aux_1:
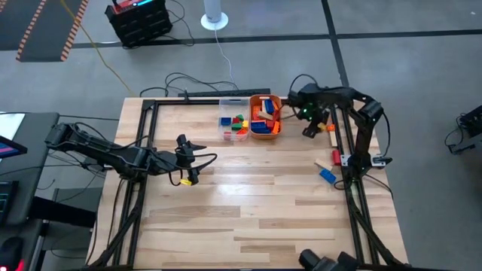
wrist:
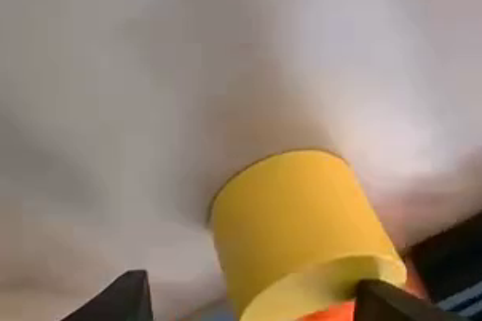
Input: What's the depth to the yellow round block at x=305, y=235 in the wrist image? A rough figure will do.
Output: Around 10 cm
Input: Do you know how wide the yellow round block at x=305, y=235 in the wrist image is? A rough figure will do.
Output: Around 3 cm
